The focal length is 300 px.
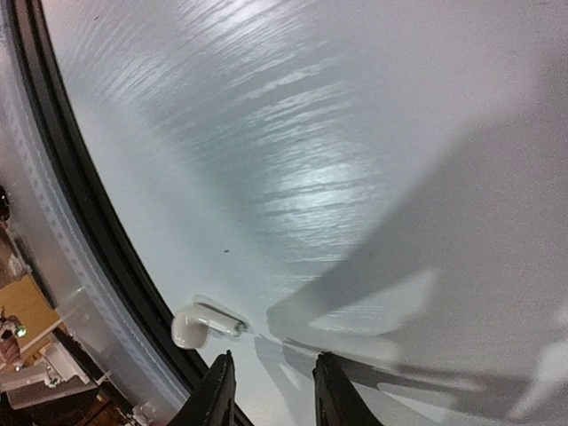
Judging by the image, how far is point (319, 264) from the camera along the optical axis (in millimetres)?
67

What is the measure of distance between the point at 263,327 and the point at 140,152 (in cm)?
6.6

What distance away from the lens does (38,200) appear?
0.588 ft

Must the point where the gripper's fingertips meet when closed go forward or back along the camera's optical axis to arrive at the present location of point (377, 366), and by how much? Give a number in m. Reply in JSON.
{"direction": "back", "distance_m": 0.020}

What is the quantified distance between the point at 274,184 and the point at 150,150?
41mm

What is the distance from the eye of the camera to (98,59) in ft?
0.251

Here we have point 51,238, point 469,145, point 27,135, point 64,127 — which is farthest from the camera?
point 51,238

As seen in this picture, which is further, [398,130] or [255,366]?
[255,366]

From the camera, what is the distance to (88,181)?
5.09 inches

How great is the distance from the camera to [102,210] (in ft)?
0.435

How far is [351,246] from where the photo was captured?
0.200ft

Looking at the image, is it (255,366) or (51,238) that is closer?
(255,366)

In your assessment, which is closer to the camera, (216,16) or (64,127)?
(216,16)

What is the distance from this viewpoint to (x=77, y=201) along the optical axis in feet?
0.462

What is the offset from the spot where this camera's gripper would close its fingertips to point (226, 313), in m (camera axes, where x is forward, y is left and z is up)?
(0.006, 0.017, 0.018)

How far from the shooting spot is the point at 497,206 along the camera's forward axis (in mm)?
42

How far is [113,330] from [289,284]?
0.213 metres

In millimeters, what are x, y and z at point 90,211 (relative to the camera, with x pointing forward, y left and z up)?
(138, 97, 1)

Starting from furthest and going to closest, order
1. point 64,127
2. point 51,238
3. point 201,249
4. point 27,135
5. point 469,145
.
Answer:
point 51,238 > point 27,135 > point 64,127 > point 201,249 > point 469,145

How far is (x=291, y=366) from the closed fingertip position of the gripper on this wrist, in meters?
0.005

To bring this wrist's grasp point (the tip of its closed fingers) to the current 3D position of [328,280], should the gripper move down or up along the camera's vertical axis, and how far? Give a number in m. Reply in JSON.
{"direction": "up", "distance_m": 0.036}

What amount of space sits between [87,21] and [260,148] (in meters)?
0.077

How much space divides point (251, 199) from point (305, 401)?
0.279 ft

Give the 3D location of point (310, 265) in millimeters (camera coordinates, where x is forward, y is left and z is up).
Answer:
(69, -8, -12)

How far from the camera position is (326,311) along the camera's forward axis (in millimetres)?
73

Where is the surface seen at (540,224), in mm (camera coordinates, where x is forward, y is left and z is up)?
(38, -45, -2)
